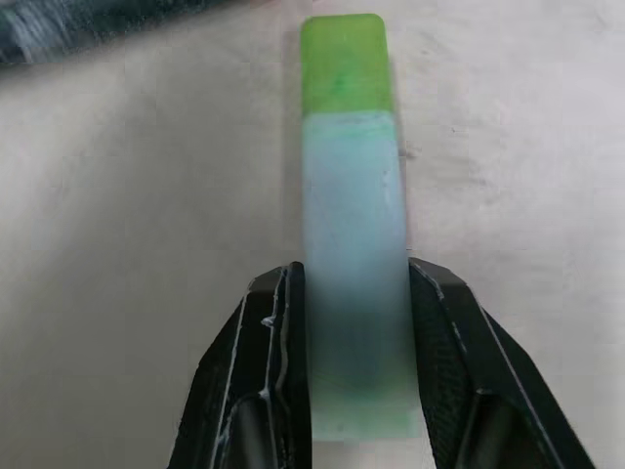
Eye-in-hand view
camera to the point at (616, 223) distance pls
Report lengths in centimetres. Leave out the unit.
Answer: 10.6
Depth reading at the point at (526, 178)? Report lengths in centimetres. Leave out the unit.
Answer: 10.9
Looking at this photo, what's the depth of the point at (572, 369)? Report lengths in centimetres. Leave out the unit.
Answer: 9.3
